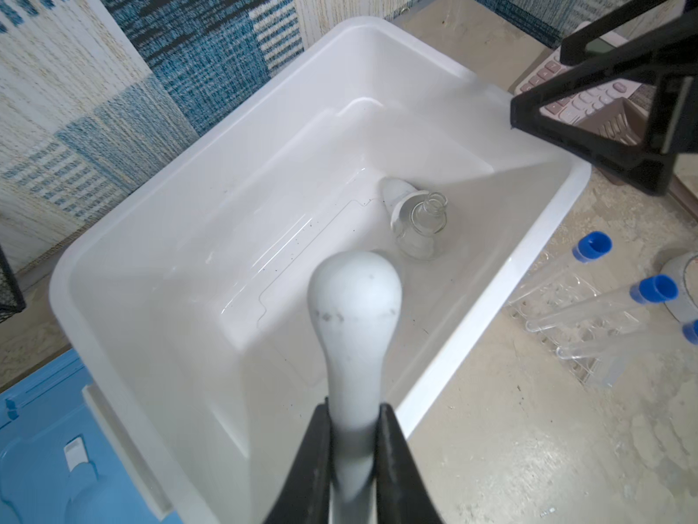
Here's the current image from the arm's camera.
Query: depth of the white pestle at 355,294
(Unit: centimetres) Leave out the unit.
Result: 7.0
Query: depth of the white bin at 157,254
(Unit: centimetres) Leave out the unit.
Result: 25.4
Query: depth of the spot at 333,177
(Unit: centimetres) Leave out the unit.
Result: 38.3
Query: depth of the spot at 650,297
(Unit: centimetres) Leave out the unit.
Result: 18.1
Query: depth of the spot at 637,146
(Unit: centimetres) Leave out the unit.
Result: 13.0
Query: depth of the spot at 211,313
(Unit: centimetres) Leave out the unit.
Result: 34.5
